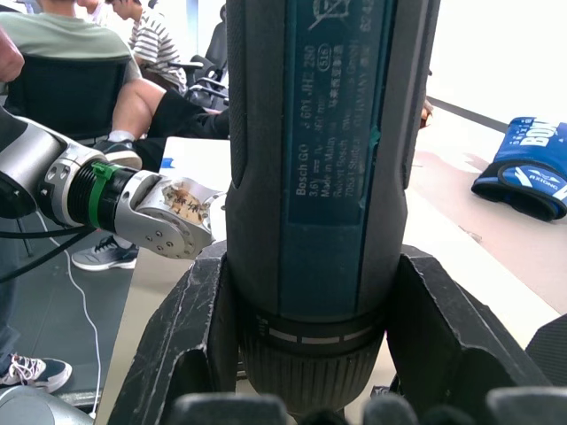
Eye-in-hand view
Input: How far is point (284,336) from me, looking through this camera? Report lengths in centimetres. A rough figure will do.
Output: 7 cm
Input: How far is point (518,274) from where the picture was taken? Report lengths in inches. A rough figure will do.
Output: 15 in
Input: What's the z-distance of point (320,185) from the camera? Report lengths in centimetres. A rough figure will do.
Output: 6 cm
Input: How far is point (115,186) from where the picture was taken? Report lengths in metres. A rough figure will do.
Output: 0.26 m
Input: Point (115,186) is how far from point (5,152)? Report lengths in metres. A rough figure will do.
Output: 0.08 m
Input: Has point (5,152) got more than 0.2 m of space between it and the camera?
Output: yes
